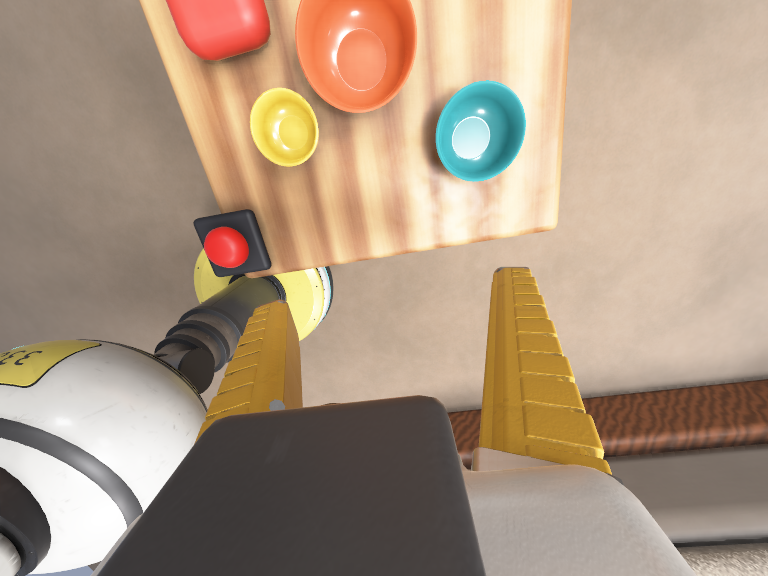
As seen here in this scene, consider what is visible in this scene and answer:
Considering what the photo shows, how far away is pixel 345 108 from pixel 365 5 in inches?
3.57

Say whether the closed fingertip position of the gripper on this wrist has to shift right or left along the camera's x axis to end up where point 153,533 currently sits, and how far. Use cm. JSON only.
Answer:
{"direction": "left", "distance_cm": 2.4}

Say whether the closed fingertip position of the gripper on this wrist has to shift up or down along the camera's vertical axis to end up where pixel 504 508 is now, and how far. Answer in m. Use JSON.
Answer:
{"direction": "down", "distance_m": 0.021}

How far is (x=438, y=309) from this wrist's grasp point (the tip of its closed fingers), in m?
1.095

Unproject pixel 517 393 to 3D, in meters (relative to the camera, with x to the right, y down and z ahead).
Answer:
(0.035, 0.027, 0.071)

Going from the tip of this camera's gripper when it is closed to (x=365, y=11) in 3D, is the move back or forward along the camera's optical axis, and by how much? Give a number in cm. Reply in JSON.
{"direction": "forward", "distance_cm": 7.4}

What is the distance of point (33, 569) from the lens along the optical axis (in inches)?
12.07

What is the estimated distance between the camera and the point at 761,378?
4.342 feet

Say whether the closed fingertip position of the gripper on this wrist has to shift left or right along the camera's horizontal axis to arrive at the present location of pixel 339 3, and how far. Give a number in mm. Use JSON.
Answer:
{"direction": "left", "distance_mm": 42}

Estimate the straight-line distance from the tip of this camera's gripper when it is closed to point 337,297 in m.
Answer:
1.078

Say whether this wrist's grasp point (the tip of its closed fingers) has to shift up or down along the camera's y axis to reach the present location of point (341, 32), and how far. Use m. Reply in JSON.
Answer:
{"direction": "up", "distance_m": 0.246}

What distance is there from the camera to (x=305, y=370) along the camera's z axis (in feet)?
4.547

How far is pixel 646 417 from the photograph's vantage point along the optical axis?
4.039 ft

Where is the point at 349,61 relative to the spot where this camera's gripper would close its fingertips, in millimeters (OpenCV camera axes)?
(-37, -227, 94)

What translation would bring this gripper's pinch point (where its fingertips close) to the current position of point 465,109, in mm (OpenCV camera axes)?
(77, -187, 102)

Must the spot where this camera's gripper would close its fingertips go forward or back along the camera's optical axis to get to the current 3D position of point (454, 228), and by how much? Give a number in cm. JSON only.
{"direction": "forward", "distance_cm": 15.7}

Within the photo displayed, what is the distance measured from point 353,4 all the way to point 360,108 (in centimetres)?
8.7

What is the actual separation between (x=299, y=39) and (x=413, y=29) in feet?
0.307

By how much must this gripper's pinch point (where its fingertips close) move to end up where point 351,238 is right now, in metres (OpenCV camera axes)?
(-0.044, -0.071, 0.166)

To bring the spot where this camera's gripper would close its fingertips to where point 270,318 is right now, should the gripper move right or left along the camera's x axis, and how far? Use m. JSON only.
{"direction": "left", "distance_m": 0.063}
